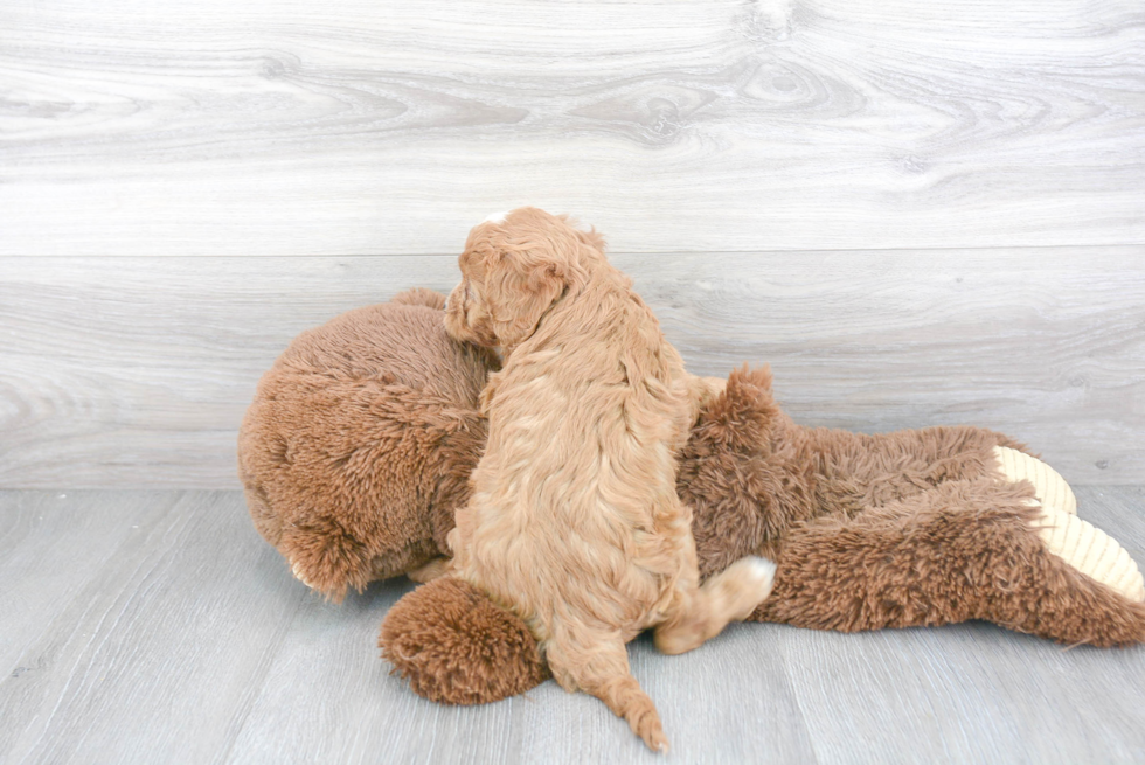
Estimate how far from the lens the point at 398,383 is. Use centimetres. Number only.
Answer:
66
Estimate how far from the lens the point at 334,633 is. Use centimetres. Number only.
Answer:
65
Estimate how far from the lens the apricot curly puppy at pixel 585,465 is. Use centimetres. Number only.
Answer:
58
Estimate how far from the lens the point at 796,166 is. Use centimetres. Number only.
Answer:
74
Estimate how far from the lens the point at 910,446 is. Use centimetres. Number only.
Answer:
73
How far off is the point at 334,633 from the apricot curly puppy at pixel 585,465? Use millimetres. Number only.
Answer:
201
